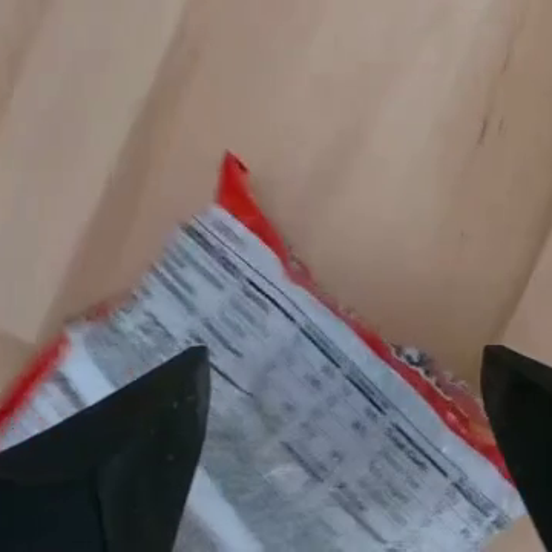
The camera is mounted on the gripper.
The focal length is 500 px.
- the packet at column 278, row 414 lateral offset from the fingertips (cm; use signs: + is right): -1.9
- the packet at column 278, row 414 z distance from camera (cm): 16.1
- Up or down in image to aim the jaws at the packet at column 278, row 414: down
